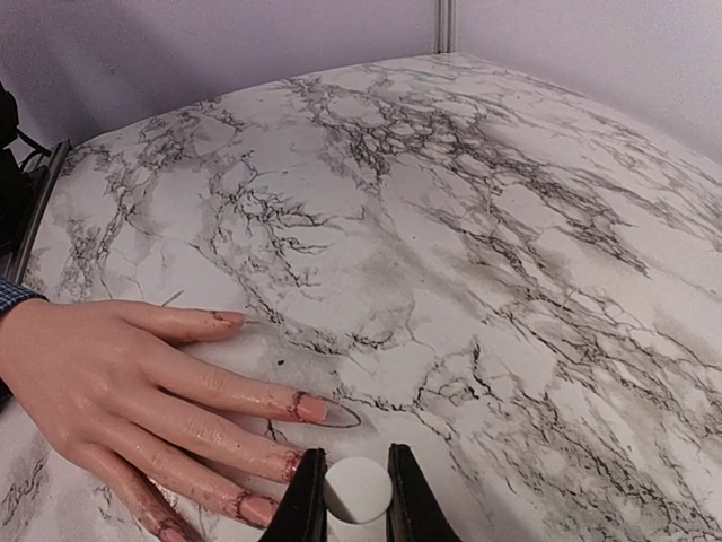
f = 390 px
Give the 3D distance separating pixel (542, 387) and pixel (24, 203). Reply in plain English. The distance of pixel (542, 387) from pixel (24, 203) is about 47.6 cm.
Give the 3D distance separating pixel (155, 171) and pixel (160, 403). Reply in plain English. The distance of pixel (155, 171) from pixel (160, 403) is about 28.1 cm.
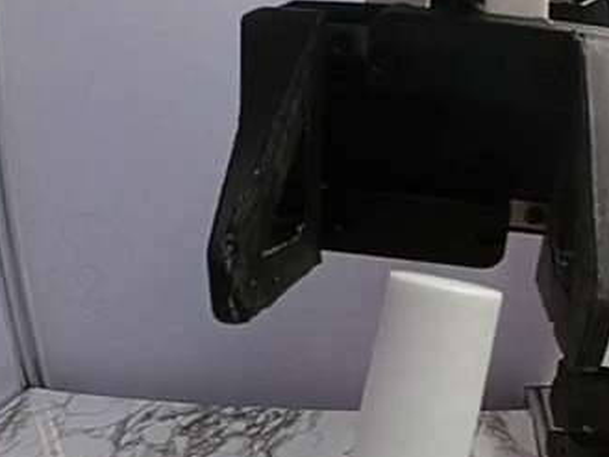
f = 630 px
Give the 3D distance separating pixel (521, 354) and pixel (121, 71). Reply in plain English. The distance of pixel (521, 354) from pixel (121, 71) is about 62.4 cm.
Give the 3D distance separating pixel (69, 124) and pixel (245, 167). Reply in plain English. The distance of pixel (69, 124) from pixel (245, 167) is about 77.7 cm.
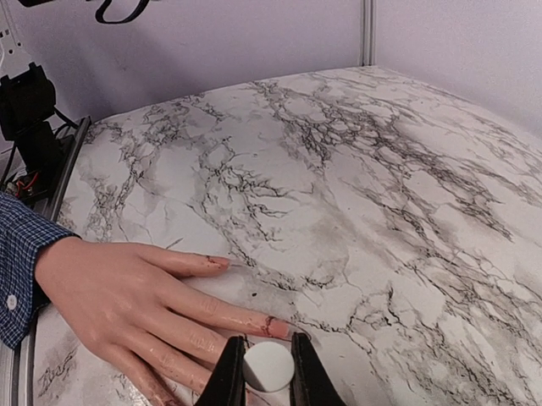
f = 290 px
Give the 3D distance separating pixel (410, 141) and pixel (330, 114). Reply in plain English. The distance of pixel (410, 141) from pixel (330, 114) is about 12.8 cm.
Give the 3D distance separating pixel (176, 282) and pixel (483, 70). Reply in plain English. The distance of pixel (176, 282) from pixel (483, 70) is about 63.9 cm.
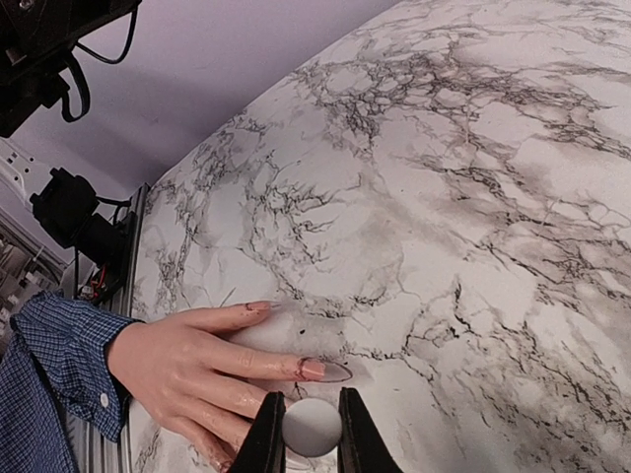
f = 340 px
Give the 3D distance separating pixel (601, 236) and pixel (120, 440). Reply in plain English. The distance of pixel (601, 236) from pixel (120, 440) is about 35.3 cm.
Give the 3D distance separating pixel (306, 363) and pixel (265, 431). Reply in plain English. The distance of pixel (306, 363) from pixel (265, 431) is about 8.9 cm.
